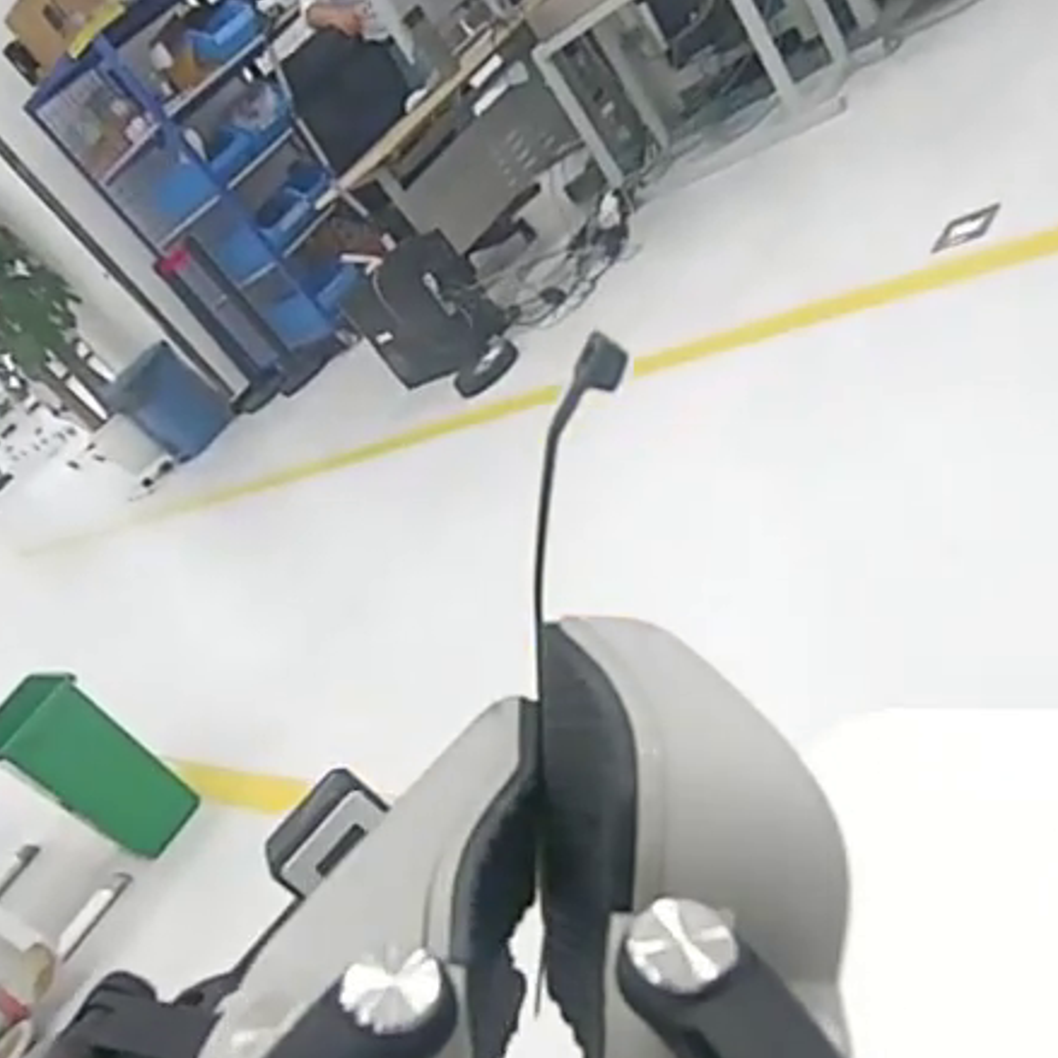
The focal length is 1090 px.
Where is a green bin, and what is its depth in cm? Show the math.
Location: (49, 731)
Opposite edges: (4, 702), (186, 819)
Size in the image = sqrt((186 - 4)^2 + (819 - 702)^2) = 216 px
True size ≈ 48.6 cm
Depth = focal length * true size / size in the image = 1090 * 48.6 / 216 = 245.2 cm
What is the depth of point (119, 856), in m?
2.709
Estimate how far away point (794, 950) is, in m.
0.102
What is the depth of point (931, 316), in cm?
221.6
